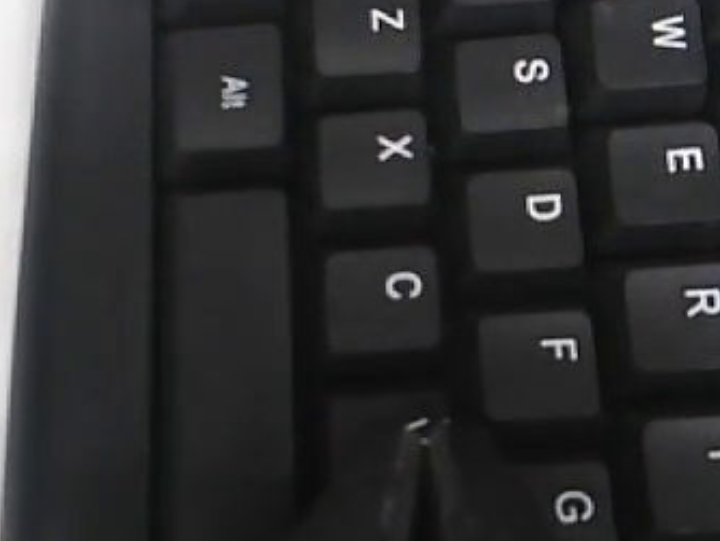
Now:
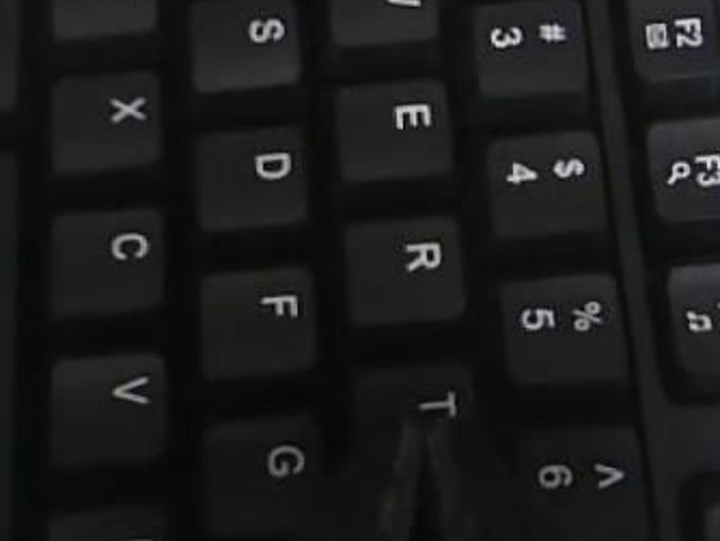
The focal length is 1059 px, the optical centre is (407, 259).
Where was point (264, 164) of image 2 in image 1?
[535, 205]
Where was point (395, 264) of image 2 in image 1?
[675, 309]
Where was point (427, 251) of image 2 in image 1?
[707, 296]
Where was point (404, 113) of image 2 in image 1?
[676, 156]
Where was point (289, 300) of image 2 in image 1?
[568, 344]
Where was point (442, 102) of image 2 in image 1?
[714, 146]
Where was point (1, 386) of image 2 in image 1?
[279, 425]
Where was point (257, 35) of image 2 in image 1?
[522, 75]
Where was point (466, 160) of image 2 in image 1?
out of view
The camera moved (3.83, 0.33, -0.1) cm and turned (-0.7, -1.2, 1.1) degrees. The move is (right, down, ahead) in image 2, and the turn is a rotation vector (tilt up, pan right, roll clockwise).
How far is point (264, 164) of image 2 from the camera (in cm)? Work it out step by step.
In image 1: (535, 205)
Lens distortion: small
With the camera's turn undone = (535, 205) rotated by (0.7, 1.2, -1.1) degrees = (556, 189)
Shift in x = 556 - 264 = 292 px
Pixels from centre = 556 - 407 = 149 px
Depth = (focal length * move right - pixels from centre * move ahead) / shift = (1059 * 3.83 - 149 * (-0.1)) / 292 = (4055.97 - (-14.9)) / 292 = 4070.87 / 292 = 13.9 cm
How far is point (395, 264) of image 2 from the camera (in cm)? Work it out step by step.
In image 1: (675, 309)
Lens distortion: small
With the camera's turn undone = (675, 309) rotated by (0.7, 1.2, -1.1) degrees = (699, 291)
Shift in x = 699 - 395 = 304 px
Pixels from centre = 699 - 407 = 292 px
Depth = (focal length * move right - pixels from centre * move ahead) / shift = (1059 * 3.83 - 292 * (-0.1)) / 304 = (4055.97 - (-29.2)) / 304 = 4085.17 / 304 = 13.4 cm
